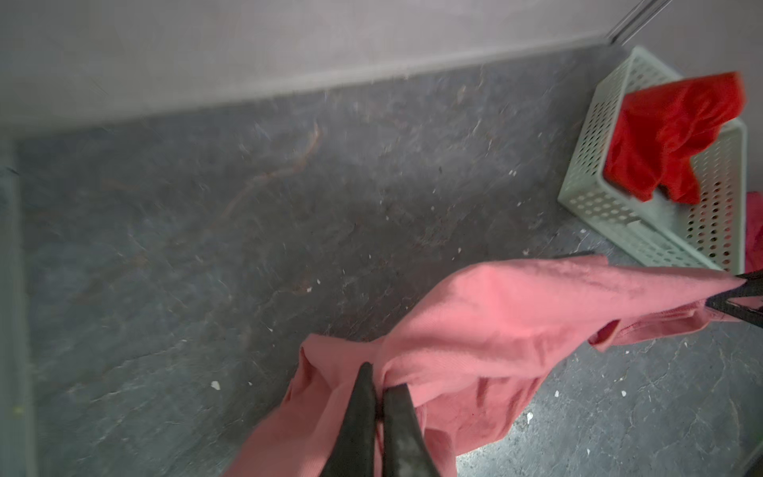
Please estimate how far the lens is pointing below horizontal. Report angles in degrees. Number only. 70
